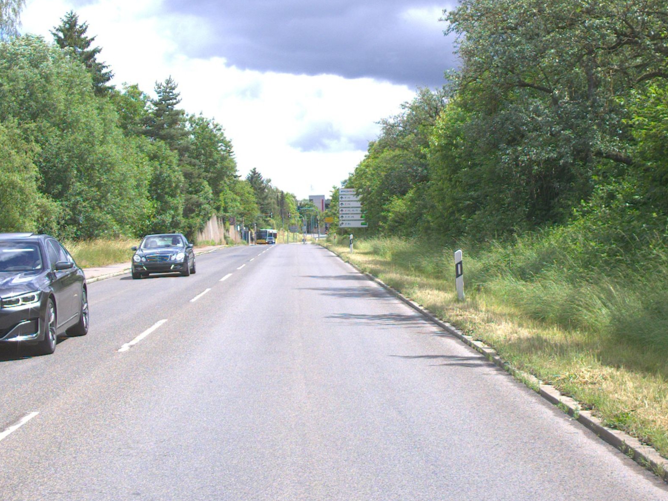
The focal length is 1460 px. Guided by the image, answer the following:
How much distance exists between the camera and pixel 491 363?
16.5 m

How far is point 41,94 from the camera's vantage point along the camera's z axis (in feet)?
227

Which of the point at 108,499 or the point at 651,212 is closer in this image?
the point at 108,499

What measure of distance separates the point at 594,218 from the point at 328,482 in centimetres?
3304

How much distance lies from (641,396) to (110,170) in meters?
60.8

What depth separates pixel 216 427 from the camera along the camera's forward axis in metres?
11.2

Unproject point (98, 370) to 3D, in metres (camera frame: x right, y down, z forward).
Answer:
(-2.55, 1.29, 15.72)

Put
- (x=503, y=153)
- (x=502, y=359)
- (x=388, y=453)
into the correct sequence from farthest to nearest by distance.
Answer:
(x=503, y=153) > (x=502, y=359) > (x=388, y=453)

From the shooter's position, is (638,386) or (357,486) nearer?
(357,486)

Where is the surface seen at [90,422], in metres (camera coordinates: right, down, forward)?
(-1.89, 1.33, 11.32)

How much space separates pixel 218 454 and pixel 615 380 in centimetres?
456

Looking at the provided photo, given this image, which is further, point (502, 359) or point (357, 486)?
point (502, 359)

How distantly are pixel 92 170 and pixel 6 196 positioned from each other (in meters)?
18.7

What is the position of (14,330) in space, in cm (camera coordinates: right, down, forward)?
(-385, 96, 1753)

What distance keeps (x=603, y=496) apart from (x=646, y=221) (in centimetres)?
2462

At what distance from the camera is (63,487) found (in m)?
8.57

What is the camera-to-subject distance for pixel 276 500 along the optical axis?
8174 millimetres

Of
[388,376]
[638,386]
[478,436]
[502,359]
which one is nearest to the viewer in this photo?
[478,436]

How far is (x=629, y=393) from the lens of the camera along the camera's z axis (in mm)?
12141

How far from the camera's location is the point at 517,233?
47484 millimetres

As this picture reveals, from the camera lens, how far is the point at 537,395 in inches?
527

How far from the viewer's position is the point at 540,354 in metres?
15.6

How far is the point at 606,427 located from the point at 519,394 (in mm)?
2649
